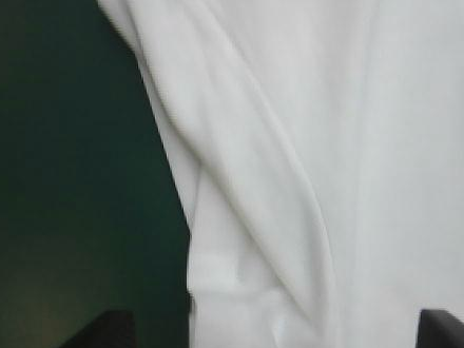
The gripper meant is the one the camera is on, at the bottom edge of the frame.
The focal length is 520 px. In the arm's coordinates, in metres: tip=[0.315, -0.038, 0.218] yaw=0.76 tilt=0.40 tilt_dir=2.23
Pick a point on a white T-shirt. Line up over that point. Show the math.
White T-shirt: pixel (389, 150)
Going straight down, the gripper lands at: (267, 284)
Error right in the image ≈ 0.062 m
Error up in the image ≈ 0.062 m
Image right, in the arm's axes = (cos(yaw), sin(yaw)) = (cos(0.76), sin(0.76)) = (0.725, 0.689)
Image up, in the arm's axes = (-sin(yaw), cos(yaw)) = (-0.689, 0.725)
Move = error right × image right + error up × image up = 0.062 × (0.725, 0.689) + 0.062 × (-0.689, 0.725) = (0.002, 0.088) m
Goal = tip + move = (0.315, -0.038) + (0.002, 0.088) = (0.317, 0.050) m
Distance to move = √(0.002² + 0.088²) = 0.088 m
Lined up already (within 0.02 m)? 0.088 ≥ 0.02, so no
